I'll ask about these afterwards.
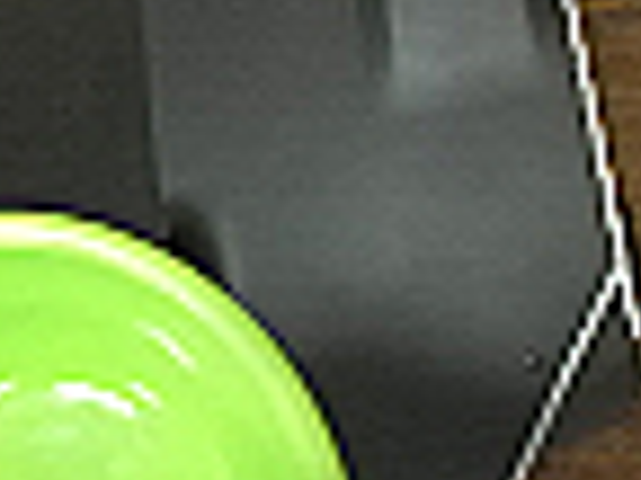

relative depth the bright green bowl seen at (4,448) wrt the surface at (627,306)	-0.223 m
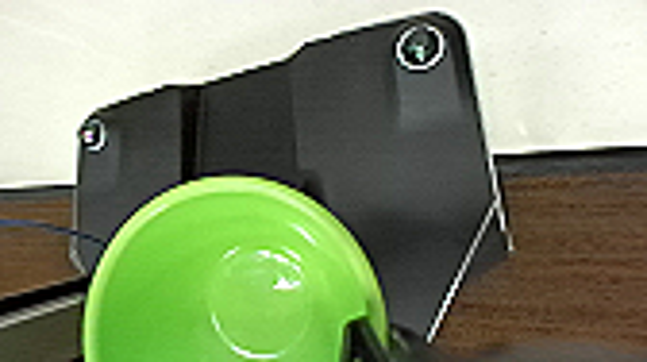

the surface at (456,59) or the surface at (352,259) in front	The surface at (352,259)
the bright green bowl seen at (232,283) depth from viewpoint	0.174 m
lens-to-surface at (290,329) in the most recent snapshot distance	0.167 m
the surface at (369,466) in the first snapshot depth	0.398 m
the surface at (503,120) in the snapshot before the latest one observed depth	0.412 m
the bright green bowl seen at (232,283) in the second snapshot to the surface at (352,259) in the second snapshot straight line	0.062 m
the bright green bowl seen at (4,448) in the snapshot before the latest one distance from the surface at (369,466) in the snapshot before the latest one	0.254 m
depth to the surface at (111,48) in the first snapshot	0.505 m
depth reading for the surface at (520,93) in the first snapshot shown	0.411 m
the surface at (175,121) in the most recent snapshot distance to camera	0.543 m
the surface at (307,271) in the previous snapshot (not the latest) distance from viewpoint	0.423 m
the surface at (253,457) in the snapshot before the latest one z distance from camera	0.173 m
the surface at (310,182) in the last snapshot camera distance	0.443 m
